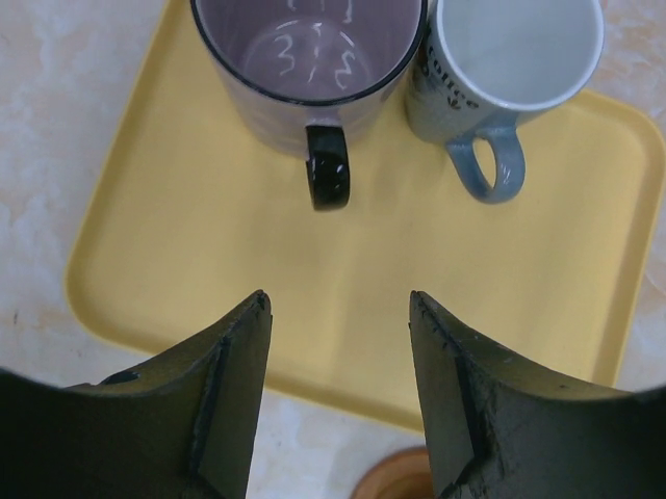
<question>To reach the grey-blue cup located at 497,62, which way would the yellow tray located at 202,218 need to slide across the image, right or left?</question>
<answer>Right</answer>
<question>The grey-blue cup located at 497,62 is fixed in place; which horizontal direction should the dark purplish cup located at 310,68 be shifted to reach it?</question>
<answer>Right</answer>
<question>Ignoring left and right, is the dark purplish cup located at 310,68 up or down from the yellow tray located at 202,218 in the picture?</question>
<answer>Up</answer>
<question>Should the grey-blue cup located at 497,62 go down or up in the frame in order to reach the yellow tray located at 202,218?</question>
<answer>Down</answer>
